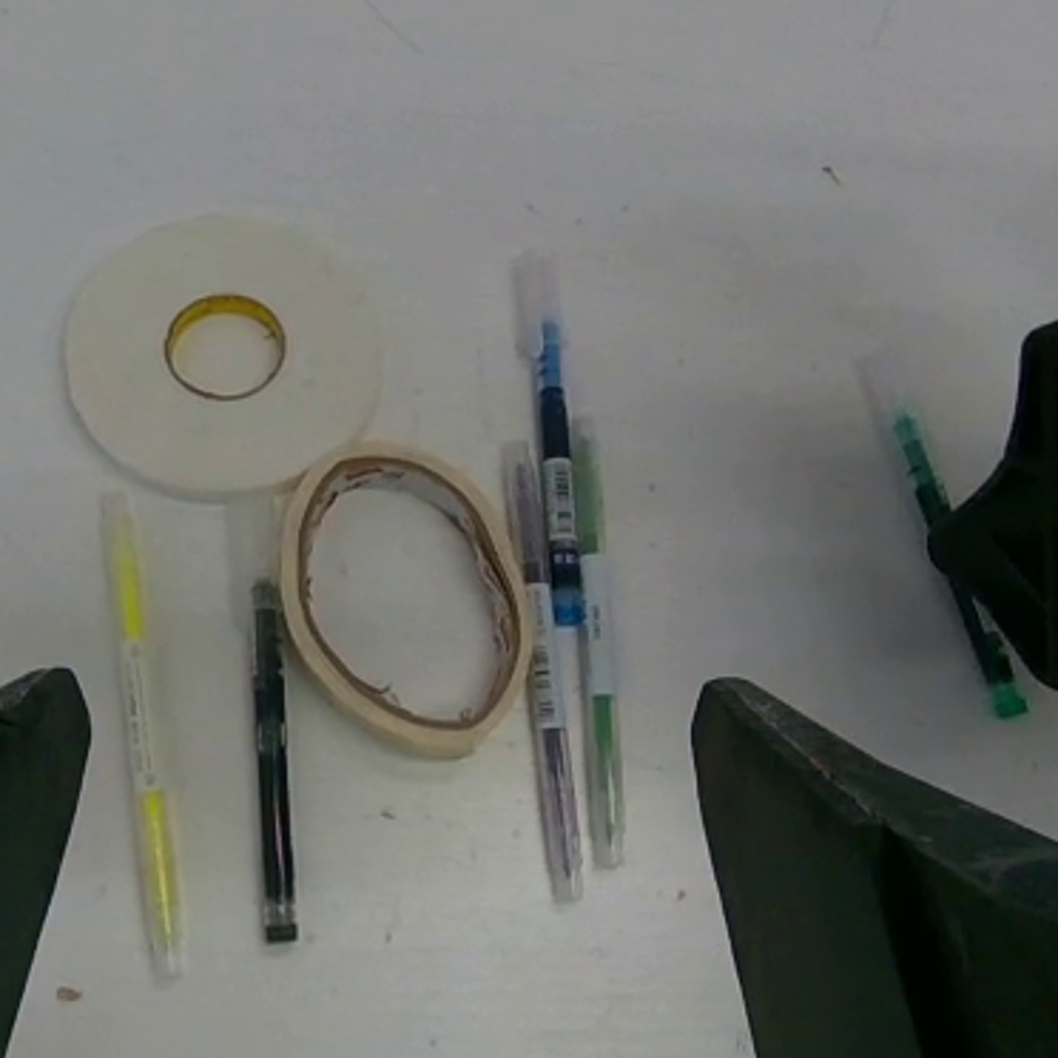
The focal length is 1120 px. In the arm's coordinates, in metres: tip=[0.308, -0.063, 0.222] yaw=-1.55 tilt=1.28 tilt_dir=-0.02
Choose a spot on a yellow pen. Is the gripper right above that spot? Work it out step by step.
Yellow pen: at (115, 507)
Where the gripper would land: (326, 885)
Gap right in the image ≈ -0.074 m
Gap up in the image ≈ 0.120 m
Image right, in the arm's axes = (cos(yaw), sin(yaw)) = (cos(-1.55), sin(-1.55)) = (0.021, -1.000)
Image up, in the arm's axes = (-sin(yaw), cos(yaw)) = (1.000, 0.021)
Move = gap right × image right + gap up × image up = -0.074 × (0.021, -1.000) + 0.120 × (1.000, 0.021) = (0.118, 0.077) m
Goal = tip + move = (0.308, -0.063) + (0.118, 0.077) = (0.426, 0.014) m
Length of the move = √(0.118² + 0.077²) = 0.141 m
Lined up (within 0.02 m)? 0.141 ≥ 0.02, so no
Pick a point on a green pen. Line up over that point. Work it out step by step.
Green pen: at (595, 578)
Where the gripper would land: (326, 885)
Gap right in the image ≈ 0.087 m
Gap up in the image ≈ 0.101 m
Image right, in the arm's axes = (cos(yaw), sin(yaw)) = (cos(-1.55), sin(-1.55)) = (0.021, -1.000)
Image up, in the arm's axes = (-sin(yaw), cos(yaw)) = (1.000, 0.021)
Move = gap right × image right + gap up × image up = 0.087 × (0.021, -1.000) + 0.101 × (1.000, 0.021) = (0.103, -0.085) m
Goal = tip + move = (0.308, -0.063) + (0.103, -0.085) = (0.411, -0.148) m
Length of the move = √(0.103² + (-0.085)²) = 0.134 m
Lined up already (within 0.02 m)? 0.134 ≥ 0.02, so no
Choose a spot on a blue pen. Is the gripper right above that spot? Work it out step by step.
Blue pen: at (538, 280)
Where the gripper would land: (326, 885)
Gap right in the image ≈ 0.071 m
Gap up in the image ≈ 0.219 m
Image right, in the arm's axes = (cos(yaw), sin(yaw)) = (cos(-1.55), sin(-1.55)) = (0.021, -1.000)
Image up, in the arm's axes = (-sin(yaw), cos(yaw)) = (1.000, 0.021)
Move = gap right × image right + gap up × image up = 0.071 × (0.021, -1.000) + 0.219 × (1.000, 0.021) = (0.220, -0.066) m
Goal = tip + move = (0.308, -0.063) + (0.220, -0.066) = (0.528, -0.129) m
Length of the move = √(0.220² + (-0.066)²) = 0.230 m
Lined up (within 0.02 m)? 0.230 ≥ 0.02, so no
